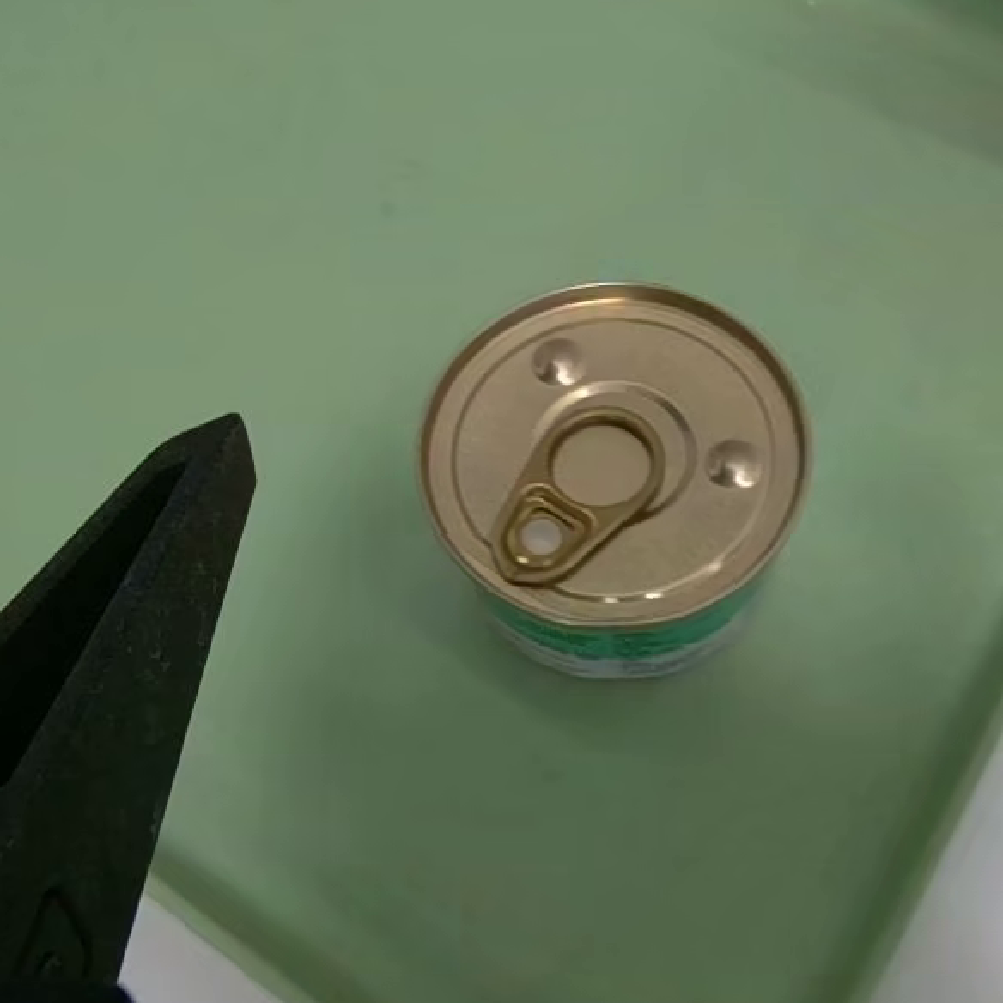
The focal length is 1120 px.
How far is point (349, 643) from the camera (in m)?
0.213
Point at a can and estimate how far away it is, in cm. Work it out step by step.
Pixel: (612, 443)
Endpoints: (518, 646), (695, 298)
Size in the image = √((695 - 518)² + (646 - 298)²) = 390 px
Real size ≈ 6.9 cm
Depth = focal length · real size / size in the image = 1120 · 6.9 / 390 = 19.8 cm
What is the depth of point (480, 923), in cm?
19.0
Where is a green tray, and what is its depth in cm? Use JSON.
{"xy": [40, 164], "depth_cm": 27.0}
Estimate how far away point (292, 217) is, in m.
0.259
